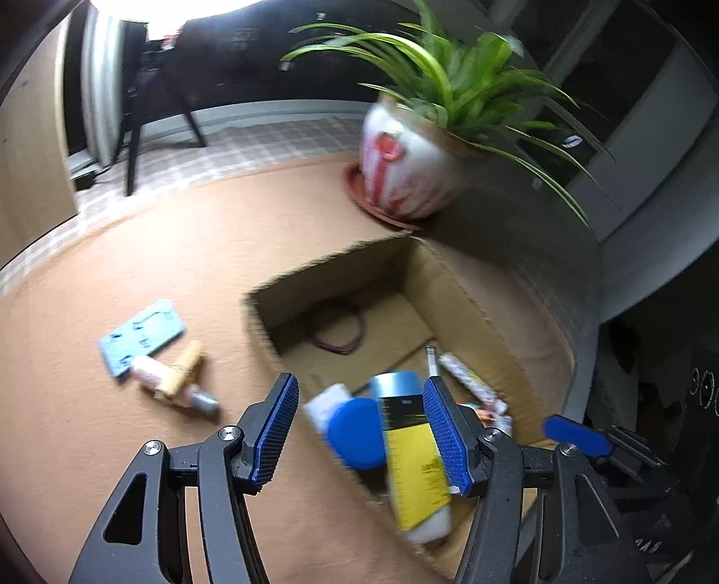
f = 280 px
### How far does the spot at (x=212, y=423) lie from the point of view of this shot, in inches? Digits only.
6.8

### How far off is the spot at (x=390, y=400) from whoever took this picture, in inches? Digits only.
7.7

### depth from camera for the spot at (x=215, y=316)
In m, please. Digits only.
0.215

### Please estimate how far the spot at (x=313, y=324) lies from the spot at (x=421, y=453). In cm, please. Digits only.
13.7

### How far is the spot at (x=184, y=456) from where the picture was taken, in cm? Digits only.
6.5

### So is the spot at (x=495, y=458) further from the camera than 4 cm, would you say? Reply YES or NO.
YES

